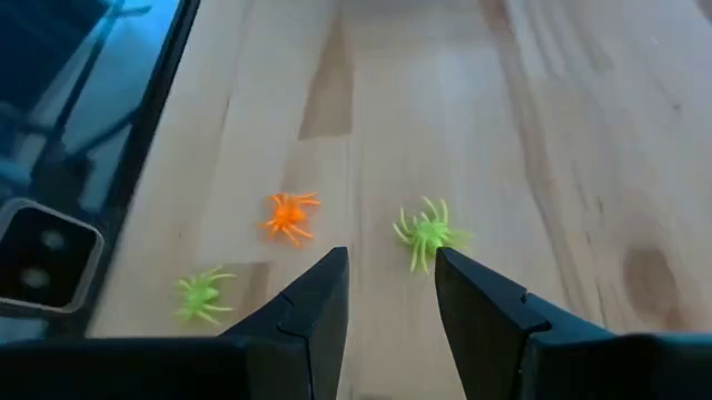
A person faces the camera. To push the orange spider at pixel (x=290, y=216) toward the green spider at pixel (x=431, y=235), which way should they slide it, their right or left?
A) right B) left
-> B
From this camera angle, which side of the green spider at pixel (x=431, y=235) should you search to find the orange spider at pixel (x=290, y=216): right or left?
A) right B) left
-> B
